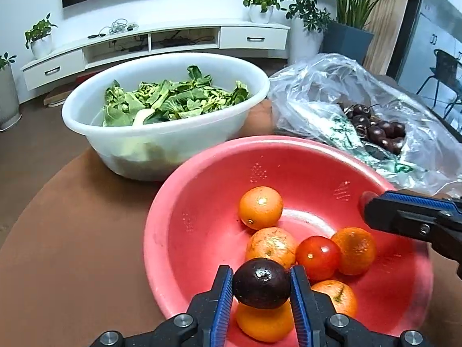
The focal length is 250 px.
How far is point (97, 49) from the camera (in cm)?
128.0
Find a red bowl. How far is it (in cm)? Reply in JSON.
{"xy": [196, 210], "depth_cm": 18.1}
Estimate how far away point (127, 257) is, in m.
0.184
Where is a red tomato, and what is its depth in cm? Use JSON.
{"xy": [318, 257], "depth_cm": 16.3}
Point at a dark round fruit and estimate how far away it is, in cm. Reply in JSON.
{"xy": [261, 283], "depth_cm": 11.1}
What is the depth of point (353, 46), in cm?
165.5
